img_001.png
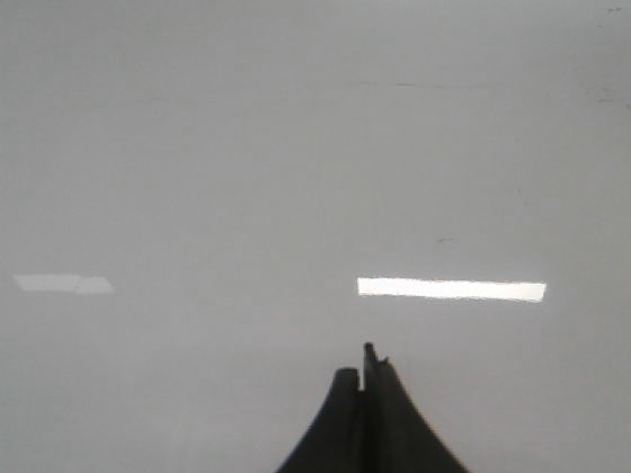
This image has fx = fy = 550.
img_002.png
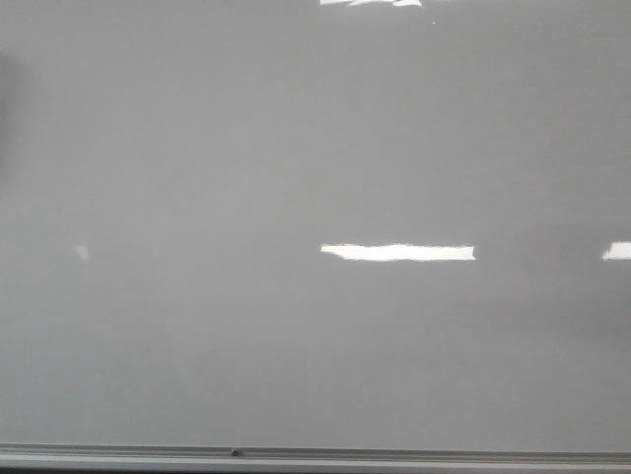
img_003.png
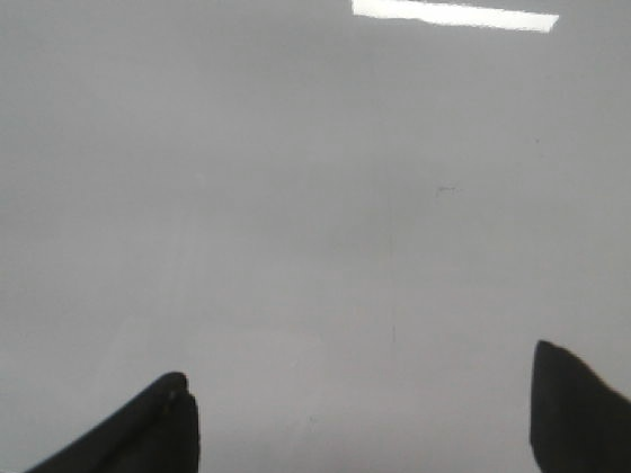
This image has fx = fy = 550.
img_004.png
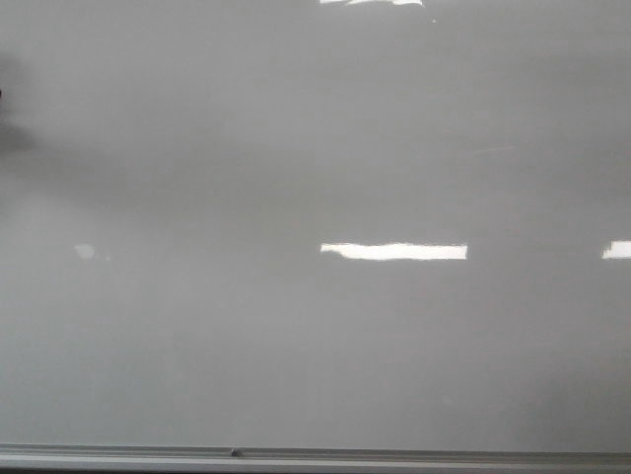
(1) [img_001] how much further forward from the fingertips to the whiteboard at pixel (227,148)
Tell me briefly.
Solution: 10.1 in or so.
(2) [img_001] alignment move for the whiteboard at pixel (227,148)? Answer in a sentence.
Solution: I'd say 3.4 in to the left and 0.5 in up.
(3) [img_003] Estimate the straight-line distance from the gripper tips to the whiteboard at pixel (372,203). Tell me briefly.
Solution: 8.2 in, roughly.
